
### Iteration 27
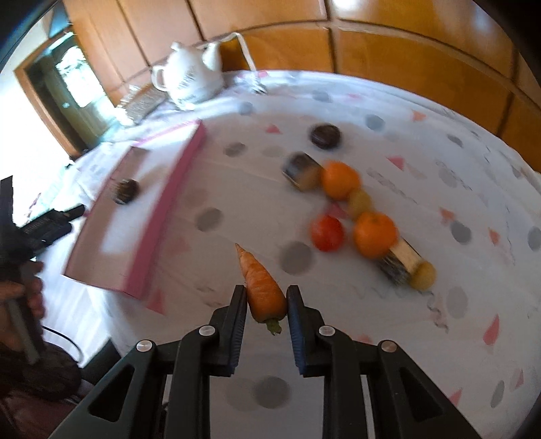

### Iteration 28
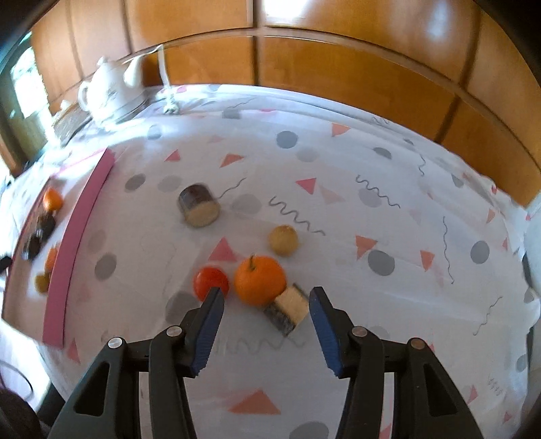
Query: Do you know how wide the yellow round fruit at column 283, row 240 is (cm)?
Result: 2.6 cm.
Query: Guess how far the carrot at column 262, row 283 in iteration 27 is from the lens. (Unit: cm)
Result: 11.2 cm.
